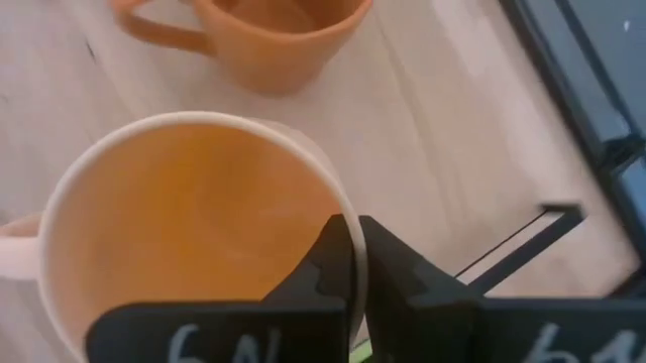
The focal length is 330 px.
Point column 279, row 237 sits 6.2 inches from the camera.
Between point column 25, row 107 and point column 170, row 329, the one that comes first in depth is point column 170, row 329.
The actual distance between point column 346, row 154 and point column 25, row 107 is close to 12.9 inches.
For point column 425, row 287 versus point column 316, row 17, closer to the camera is point column 425, row 287.
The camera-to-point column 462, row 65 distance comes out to 16.8 inches.
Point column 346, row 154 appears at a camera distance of 15.1 inches.
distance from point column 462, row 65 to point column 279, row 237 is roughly 15.0 inches
